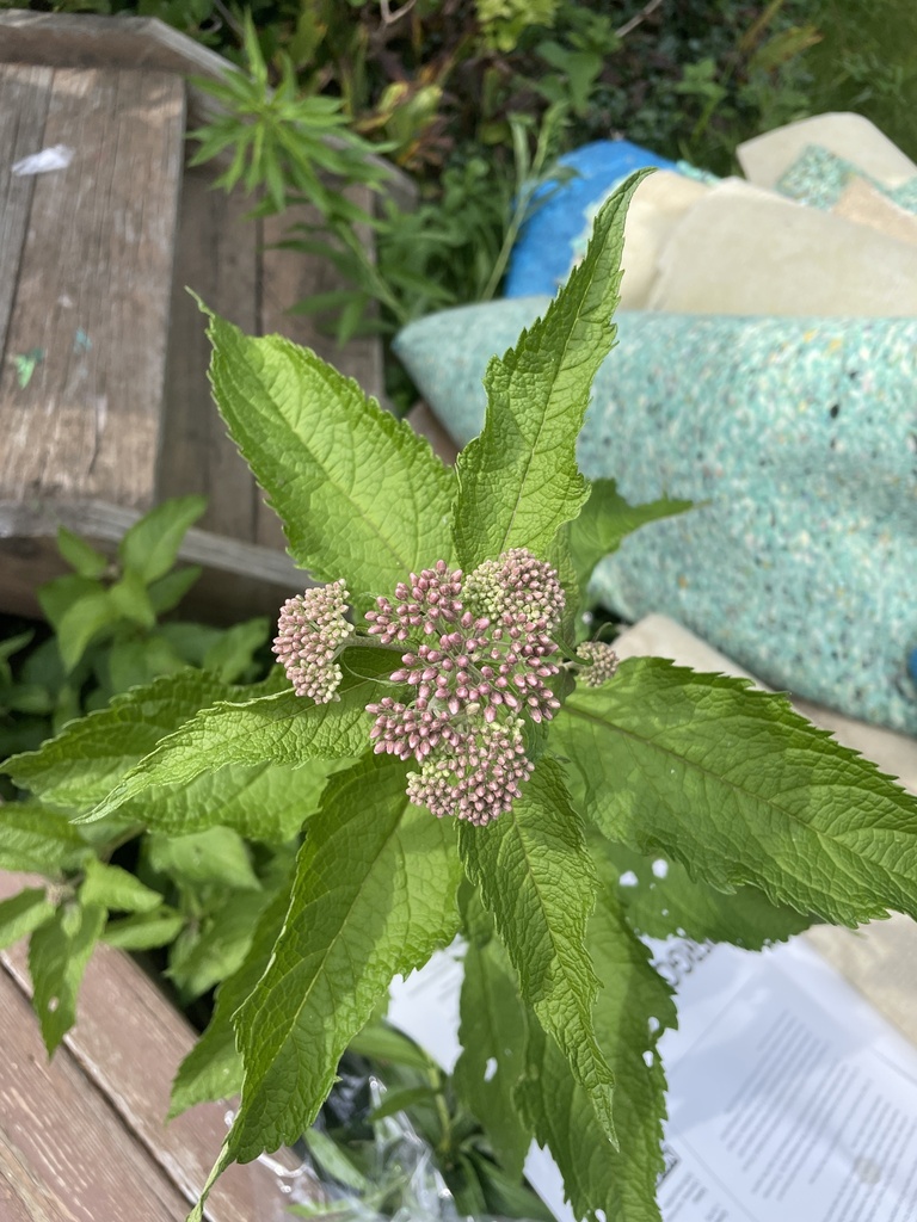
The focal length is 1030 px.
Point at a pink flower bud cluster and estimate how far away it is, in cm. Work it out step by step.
Pixel: (469, 678)
Edge pixels: (448, 813), (490, 561)
Span in pixels = √((490 − 448)² + (813 − 561)²) = 255 px
Real span ≈ 6.2 cm
Depth = focal length × real span ÷ span in pixels = 1030 × 6.2 ÷ 255 = 25.0 cm
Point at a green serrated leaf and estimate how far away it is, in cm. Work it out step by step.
Pixel: (343, 946)
Edge pixels: (247, 1159), (405, 770)
Span in pixels = √((405 − 247)² + (1159 − 770)²) = 420 px
Real span ≈ 10.3 cm
Depth = focal length × real span ÷ span in pixels = 1030 × 10.3 ÷ 420 = 25.3 cm
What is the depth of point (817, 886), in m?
0.251
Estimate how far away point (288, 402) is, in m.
0.284
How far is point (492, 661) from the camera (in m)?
0.256
